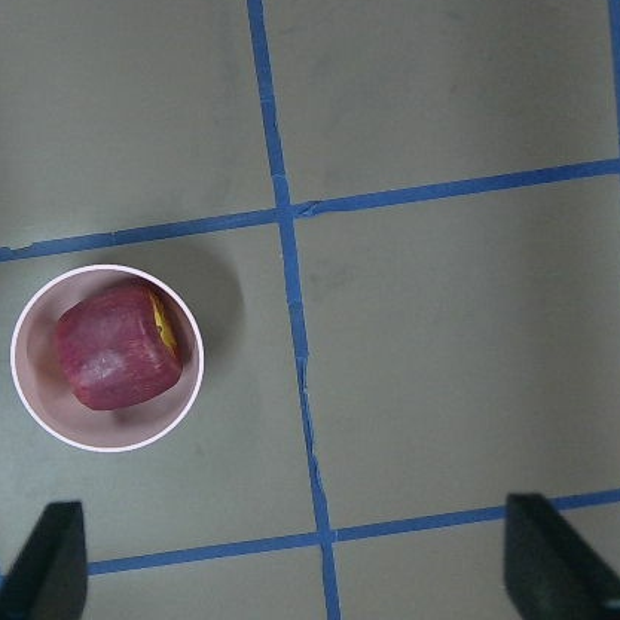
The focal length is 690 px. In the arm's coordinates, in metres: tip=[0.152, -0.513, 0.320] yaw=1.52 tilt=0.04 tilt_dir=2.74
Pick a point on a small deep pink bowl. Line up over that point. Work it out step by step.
Small deep pink bowl: at (133, 427)
Where the gripper would land: (255, 317)
Offset right in the image ≈ -0.081 m
Offset up in the image ≈ -0.064 m
Image right, in the arm's axes = (cos(yaw), sin(yaw)) = (cos(1.52), sin(1.52)) = (0.051, 0.999)
Image up, in the arm's axes = (-sin(yaw), cos(yaw)) = (-0.999, 0.051)
Move = offset right * image right + offset up * image up = -0.081 * (0.051, 0.999) + (-0.064) * (-0.999, 0.051) = (0.060, -0.084) m
Goal = tip + move = (0.152, -0.513) + (0.060, -0.084) = (0.212, -0.597) m
Distance to move = sqrt(0.060^2 + (-0.084)^2) = 0.103 m
Lined up before moving (within 0.02 m)? 0.103 >= 0.02, so no
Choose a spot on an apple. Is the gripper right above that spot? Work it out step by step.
Apple: at (115, 344)
Where the gripper would land: (255, 317)
Offset right in the image ≈ -0.085 m
Offset up in the image ≈ -0.004 m
Image right, in the arm's axes = (cos(yaw), sin(yaw)) = (cos(1.52), sin(1.52)) = (0.051, 0.999)
Image up, in the arm's axes = (-sin(yaw), cos(yaw)) = (-0.999, 0.051)
Move = offset right * image right + offset up * image up = -0.085 * (0.051, 0.999) + (-0.004) * (-0.999, 0.051) = (0.000, -0.085) m
Goal = tip + move = (0.152, -0.513) + (0.000, -0.085) = (0.152, -0.598) m
Distance to move = sqrt(0.000^2 + (-0.085)^2) = 0.085 m
Lined up (within 0.02 m)? 0.085 >= 0.02, so no
